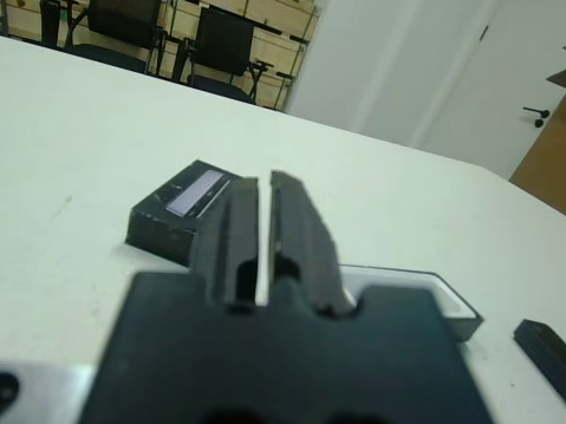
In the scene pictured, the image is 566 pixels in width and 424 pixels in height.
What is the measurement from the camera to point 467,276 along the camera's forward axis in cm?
26.4

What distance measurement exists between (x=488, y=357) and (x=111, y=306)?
0.19m

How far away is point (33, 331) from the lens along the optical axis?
0.366 feet

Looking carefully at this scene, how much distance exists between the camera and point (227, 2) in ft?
4.66

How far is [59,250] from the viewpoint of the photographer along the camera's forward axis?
0.15 m

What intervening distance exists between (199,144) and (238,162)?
0.04 m

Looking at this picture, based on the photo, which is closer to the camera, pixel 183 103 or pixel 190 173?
pixel 190 173

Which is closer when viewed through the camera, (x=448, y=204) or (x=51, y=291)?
(x=51, y=291)

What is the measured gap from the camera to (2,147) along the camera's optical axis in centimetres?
20.2

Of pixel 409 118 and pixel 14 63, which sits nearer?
pixel 14 63

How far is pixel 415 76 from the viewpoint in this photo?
182.6cm

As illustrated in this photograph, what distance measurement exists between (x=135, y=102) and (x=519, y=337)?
37.5 centimetres

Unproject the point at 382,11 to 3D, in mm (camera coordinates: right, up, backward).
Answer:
(464, 944, -1676)

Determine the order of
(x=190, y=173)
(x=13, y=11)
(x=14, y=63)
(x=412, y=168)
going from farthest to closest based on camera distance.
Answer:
(x=13, y=11), (x=412, y=168), (x=14, y=63), (x=190, y=173)

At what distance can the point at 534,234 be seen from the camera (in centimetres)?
41.9

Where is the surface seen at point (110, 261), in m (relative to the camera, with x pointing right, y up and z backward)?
(-0.077, -0.022, -0.151)

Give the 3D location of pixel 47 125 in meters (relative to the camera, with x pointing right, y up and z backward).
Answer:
(-0.173, 0.064, -0.245)

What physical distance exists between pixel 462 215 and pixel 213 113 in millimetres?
298

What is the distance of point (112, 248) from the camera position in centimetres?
15.8

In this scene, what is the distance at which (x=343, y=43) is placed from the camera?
5.644 ft

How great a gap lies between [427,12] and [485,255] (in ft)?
5.80

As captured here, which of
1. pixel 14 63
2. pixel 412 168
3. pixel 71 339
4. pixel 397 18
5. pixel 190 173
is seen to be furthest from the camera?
pixel 397 18

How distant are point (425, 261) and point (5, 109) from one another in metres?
0.33
